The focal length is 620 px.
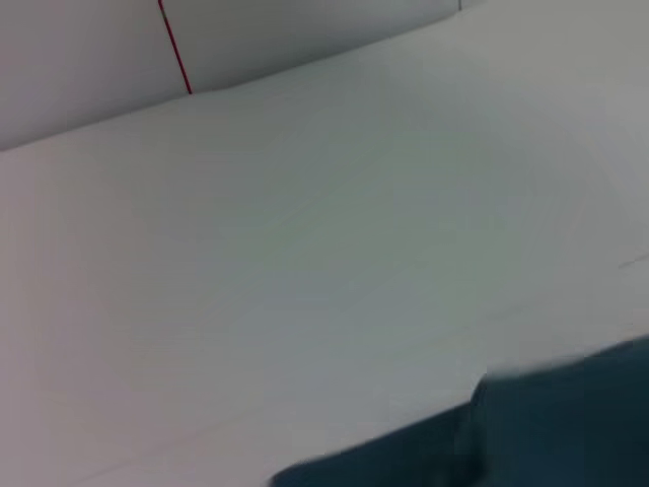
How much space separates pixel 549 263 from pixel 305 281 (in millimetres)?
151

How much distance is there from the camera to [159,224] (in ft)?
1.716

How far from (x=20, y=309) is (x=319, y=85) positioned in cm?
43.7

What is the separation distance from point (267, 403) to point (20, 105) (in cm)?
60.8

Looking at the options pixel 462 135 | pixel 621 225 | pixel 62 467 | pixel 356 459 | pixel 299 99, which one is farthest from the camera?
pixel 299 99

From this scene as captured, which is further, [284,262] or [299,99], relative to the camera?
[299,99]

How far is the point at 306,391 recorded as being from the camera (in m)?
0.323

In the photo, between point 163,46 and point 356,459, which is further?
point 163,46

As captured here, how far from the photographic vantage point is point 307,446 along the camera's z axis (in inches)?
11.50

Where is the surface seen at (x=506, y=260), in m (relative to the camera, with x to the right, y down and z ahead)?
(0.116, 0.008, 0.381)

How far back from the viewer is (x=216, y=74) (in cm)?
81.6

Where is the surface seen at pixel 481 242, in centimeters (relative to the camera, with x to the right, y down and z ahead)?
(10.6, -0.3, 40.2)

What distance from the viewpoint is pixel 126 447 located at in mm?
317

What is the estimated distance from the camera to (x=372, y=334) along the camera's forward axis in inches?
13.77

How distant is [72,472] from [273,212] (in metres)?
0.251

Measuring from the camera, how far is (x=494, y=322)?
33.7 centimetres

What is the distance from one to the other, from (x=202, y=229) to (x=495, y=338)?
0.861ft

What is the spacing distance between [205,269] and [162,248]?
0.059 meters

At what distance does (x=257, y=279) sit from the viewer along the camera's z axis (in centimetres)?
42.1

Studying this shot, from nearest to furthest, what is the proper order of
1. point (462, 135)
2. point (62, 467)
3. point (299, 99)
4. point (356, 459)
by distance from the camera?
point (356, 459), point (62, 467), point (462, 135), point (299, 99)

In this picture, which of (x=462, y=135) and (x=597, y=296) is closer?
(x=597, y=296)

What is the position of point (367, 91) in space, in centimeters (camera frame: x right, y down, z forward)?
(5.5, -17.5, 69.2)

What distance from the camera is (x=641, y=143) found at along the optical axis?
466 mm
